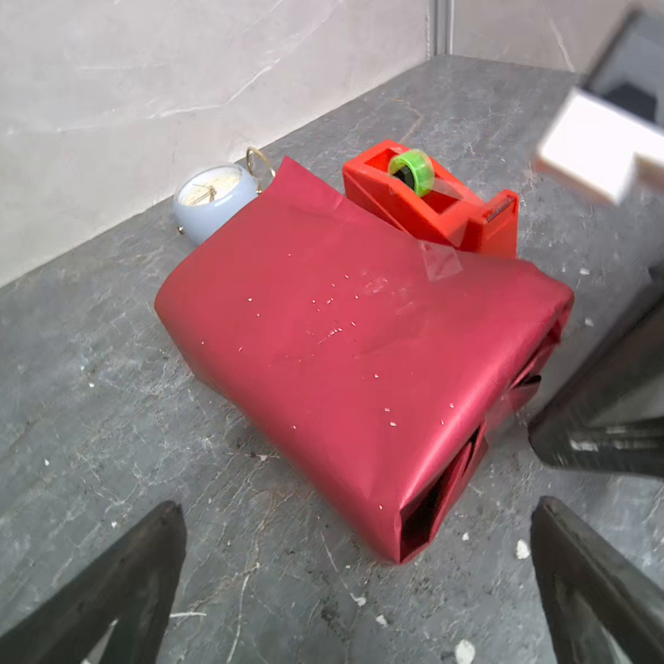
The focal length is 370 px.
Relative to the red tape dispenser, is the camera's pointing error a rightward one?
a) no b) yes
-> a) no
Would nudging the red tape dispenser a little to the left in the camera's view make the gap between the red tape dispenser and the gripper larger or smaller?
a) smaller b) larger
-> a) smaller
